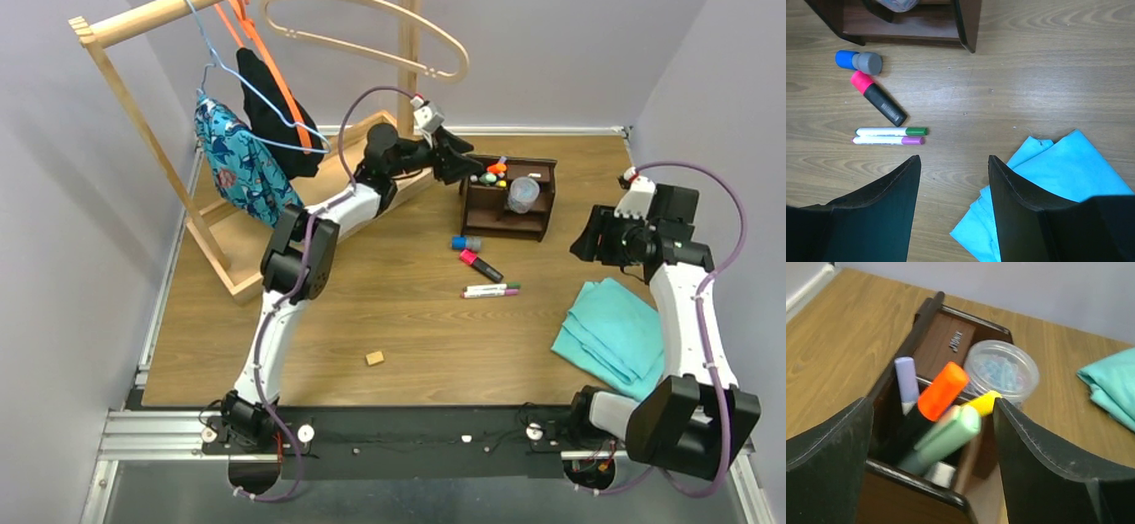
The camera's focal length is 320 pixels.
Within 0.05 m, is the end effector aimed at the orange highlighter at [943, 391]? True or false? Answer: true
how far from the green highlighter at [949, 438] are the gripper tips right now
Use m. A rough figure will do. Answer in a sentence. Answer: Distance is 0.06 m.
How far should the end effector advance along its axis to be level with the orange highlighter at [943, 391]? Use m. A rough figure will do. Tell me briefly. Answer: Something like 0.03 m.
